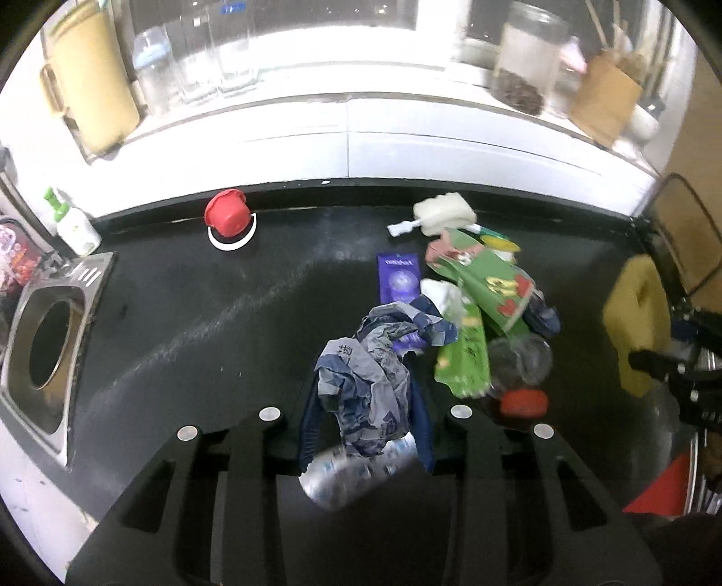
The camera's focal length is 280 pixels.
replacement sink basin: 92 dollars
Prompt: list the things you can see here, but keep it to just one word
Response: clutter

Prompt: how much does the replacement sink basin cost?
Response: the replacement sink basin costs 92 dollars.

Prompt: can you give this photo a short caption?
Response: gripper tidying a cluttered black counter

Prompt: What is the depth value of the point at column 414, row 345? Tell me briefly.
Response: About 271 millimetres.

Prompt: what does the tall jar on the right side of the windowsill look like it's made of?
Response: clear glass or plastic

